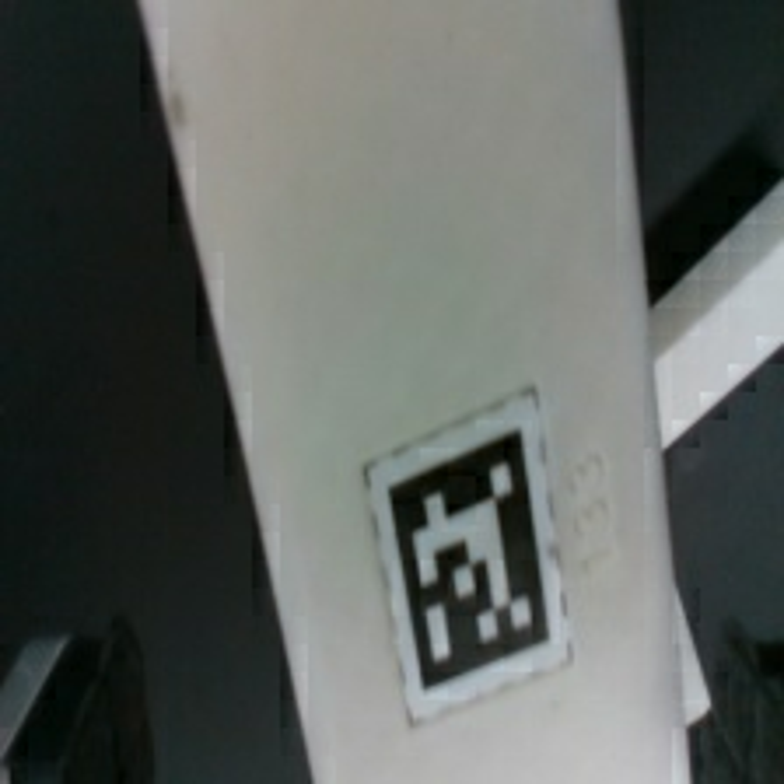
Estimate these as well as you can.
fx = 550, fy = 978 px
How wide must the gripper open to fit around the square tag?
About 1.0 in.
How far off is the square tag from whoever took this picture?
About 3.3 in.
